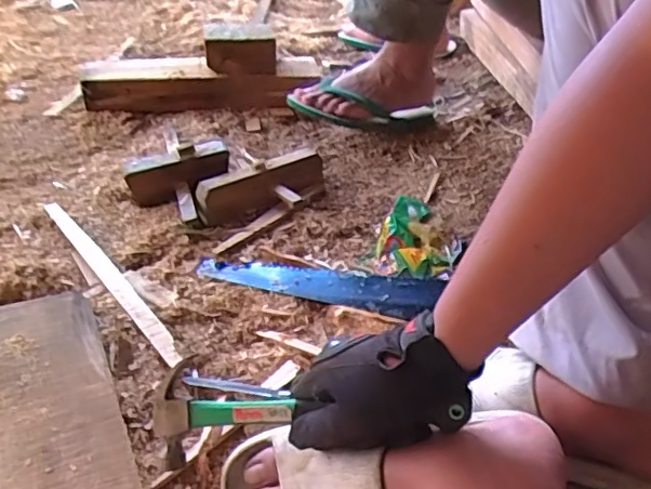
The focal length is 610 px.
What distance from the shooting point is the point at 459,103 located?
1120 mm

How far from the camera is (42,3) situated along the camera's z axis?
4.905 feet

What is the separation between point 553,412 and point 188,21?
1.162 metres

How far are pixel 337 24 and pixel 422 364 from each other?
3.773 feet

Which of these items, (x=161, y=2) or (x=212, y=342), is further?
(x=161, y=2)

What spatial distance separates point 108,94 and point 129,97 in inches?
1.52

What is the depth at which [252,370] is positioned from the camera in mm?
673

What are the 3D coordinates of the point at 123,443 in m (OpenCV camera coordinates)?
(-0.180, 0.177, 0.546)

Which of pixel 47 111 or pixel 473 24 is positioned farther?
pixel 473 24

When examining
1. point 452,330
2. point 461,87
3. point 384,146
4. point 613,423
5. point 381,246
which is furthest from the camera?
point 461,87

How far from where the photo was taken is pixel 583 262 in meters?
0.419

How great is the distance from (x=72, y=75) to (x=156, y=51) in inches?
7.73

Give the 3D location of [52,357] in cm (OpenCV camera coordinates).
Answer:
(-27.3, 11.3, 61.0)

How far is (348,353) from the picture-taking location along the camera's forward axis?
0.473 metres

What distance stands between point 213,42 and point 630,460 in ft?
3.007

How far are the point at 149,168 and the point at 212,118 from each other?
0.674 feet

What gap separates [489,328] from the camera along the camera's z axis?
0.436m

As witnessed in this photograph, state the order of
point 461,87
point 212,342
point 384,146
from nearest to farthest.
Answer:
point 212,342, point 384,146, point 461,87

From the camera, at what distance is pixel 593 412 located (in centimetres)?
53.9

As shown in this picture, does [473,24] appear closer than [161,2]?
Yes

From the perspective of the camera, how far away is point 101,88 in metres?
1.052

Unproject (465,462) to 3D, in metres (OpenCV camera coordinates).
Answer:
(0.102, 0.159, 0.446)

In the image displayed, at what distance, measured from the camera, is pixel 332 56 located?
50.78 inches
